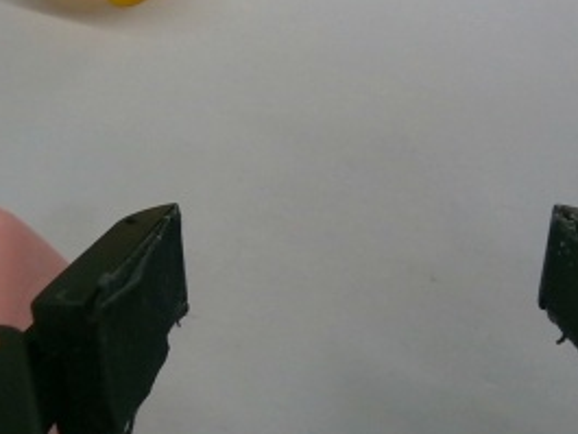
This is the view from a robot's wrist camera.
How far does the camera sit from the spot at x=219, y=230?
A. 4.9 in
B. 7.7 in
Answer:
B
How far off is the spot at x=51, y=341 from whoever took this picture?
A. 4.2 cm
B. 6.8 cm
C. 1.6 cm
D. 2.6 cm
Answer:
B
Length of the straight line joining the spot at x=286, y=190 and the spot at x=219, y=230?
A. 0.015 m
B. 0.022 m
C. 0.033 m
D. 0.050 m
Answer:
C
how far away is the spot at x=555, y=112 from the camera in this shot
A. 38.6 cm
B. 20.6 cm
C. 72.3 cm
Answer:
B
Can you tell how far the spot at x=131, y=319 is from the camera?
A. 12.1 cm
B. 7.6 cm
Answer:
B
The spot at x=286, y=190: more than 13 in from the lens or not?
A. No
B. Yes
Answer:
A
